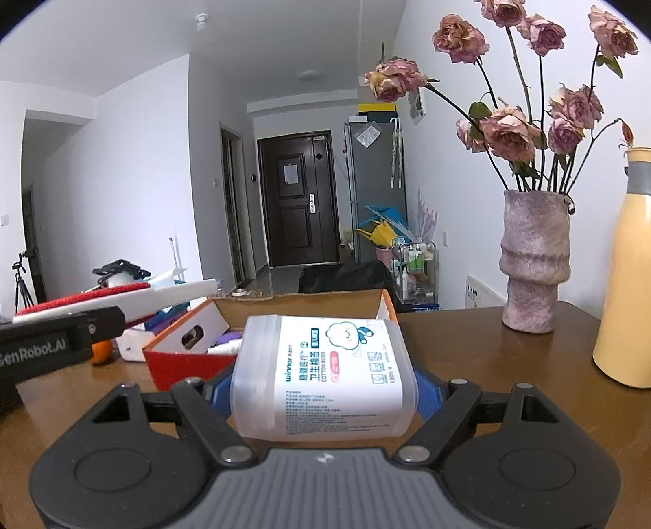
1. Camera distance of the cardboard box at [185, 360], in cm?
33 centimetres
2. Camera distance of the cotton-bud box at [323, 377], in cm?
12 centimetres
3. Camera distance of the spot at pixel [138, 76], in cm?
209 centimetres
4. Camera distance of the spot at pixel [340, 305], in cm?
53 centimetres
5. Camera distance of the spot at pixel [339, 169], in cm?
437 centimetres
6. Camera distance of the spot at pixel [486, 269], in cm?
119 centimetres
